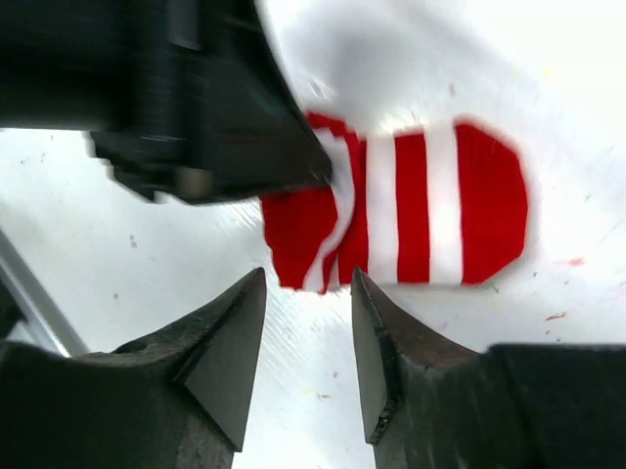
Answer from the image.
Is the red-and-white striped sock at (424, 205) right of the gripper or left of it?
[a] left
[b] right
[b] right
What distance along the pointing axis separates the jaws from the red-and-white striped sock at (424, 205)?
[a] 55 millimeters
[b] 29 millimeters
[a] 55 millimeters
